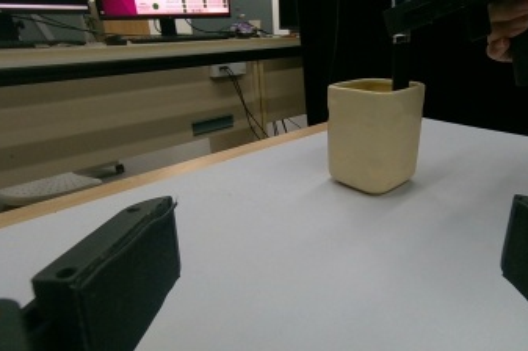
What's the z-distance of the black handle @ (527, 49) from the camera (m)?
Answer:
0.302 metres
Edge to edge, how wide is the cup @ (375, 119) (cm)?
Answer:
9.5 centimetres
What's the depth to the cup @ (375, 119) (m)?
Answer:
0.322 metres
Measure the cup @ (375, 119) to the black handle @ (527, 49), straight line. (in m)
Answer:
0.147 metres
